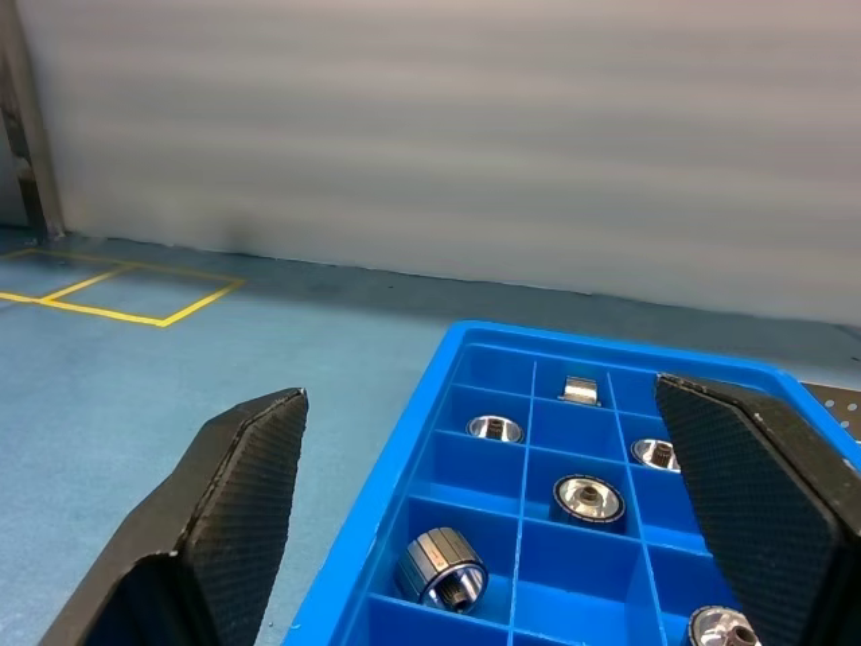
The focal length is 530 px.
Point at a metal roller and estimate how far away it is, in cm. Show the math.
Pixel: (440, 572)
Edge pixels: (401, 557), (487, 579)
Span in the image = √((487 - 401)² + (579 - 557)²) = 89 px
Physical span ≈ 3.5 cm
Distance = focal length × physical span / span in the image = 530 × 3.5 / 89 = 20.8 cm
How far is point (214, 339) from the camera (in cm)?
45.5
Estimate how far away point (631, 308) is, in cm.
63.2
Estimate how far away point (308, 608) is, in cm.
15.4
